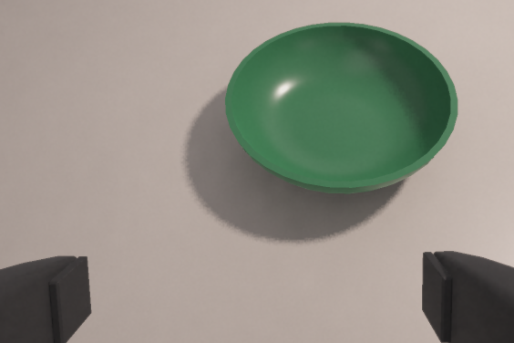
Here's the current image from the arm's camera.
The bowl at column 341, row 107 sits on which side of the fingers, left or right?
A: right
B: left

A: right

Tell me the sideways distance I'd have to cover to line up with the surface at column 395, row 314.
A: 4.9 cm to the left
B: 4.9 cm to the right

B: 4.9 cm to the right

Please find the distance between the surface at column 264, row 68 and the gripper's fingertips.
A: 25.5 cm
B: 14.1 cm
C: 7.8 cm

B: 14.1 cm

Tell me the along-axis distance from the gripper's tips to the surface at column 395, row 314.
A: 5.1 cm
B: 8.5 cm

A: 5.1 cm

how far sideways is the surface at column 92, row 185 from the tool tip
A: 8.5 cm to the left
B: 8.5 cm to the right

A: 8.5 cm to the left

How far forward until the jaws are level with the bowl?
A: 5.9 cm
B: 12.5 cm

B: 12.5 cm

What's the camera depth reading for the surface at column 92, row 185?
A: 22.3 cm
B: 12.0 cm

A: 22.3 cm

